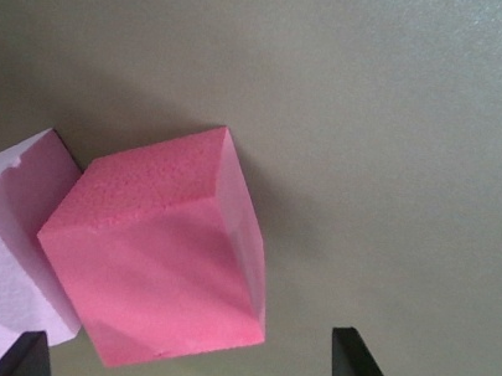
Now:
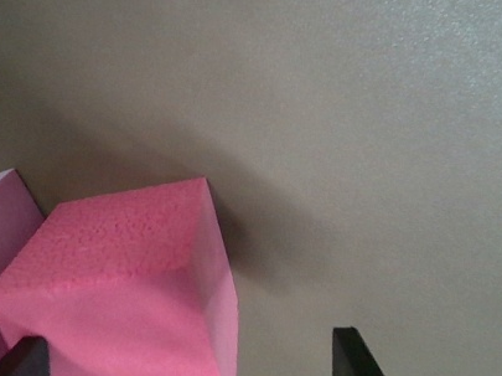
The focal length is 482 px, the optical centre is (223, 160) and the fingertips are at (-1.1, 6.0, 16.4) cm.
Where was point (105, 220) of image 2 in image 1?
[138, 168]
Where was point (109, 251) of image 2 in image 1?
[144, 191]
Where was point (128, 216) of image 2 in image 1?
[158, 163]
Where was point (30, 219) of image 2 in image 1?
[69, 174]
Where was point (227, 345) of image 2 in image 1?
[256, 274]
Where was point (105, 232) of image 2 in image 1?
[139, 177]
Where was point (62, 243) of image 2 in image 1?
[101, 189]
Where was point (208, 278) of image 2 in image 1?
[235, 210]
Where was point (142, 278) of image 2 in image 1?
[174, 210]
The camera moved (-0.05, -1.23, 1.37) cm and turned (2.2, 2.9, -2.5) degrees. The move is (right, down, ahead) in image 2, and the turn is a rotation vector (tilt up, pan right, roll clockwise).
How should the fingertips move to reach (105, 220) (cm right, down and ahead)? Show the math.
Same point in image 1: (138, 168)
Lens distortion: small
With the camera's turn undone = (138, 168) rotated by (-2.2, -2.9, 2.5) degrees = (112, 182)
Parallax in y = 182 − 220 = -38 px
Pixels from centre = 182 − 160 = 22 px
Depth = (focal length × move down − pixels from centre × move ahead) ÷ parallax = (482 × (-1.23) − 22 × 1.37) ÷ (-38) = (-592.86 − 30.14) ÷ (-38) = -623 ÷ (-38) = 16.4 cm
Right of the camera = (x − centre x) × depth ÷ focal length = (105 − 223) × 16.4 ÷ 482 = -4.0 cm
Down from the camera = (y − centre y) × depth ÷ focal length = (220 − 160) × 16.4 ÷ 482 = 2.0 cm
Offset = (right, down, depth) − fingertips = (-4.0, 2.0, 16.4) − (-1.1, 6.0, 16.4) = (-2.9, -4.0, 0.0) cm
Between the fingers? no
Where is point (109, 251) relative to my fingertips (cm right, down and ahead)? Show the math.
Same point in image 1: (144, 191)
Lens distortion: small
With the camera's turn undone = (144, 191) rotated by (-2.2, -2.9, 2.5) degrees = (117, 206)
Parallax in y = 206 − 251 = -45 px
Pixels from centre = 206 − 160 = 46 px
Depth = (focal length × move down − pixels from centre × move ahead) ÷ parallax = (482 × (-1.23) − 46 × 1.37) ÷ (-45) = (-592.86 − 63.02) ÷ (-45) = -655.88 ÷ (-45) = 14.6 cm
Right of the camera = (x − centre x) × depth ÷ focal length = (109 − 223) × 14.6 ÷ 482 = -3.5 cm
Down from the camera = (y − centre y) × depth ÷ focal length = (251 − 160) × 14.6 ÷ 482 = 2.8 cm
Offset = (right, down, depth) − fingertips = (-3.5, 2.8, 14.6) − (-1.1, 6.0, 16.4) = (-2.4, -3.2, -1.8) cm
Between the fingers? no
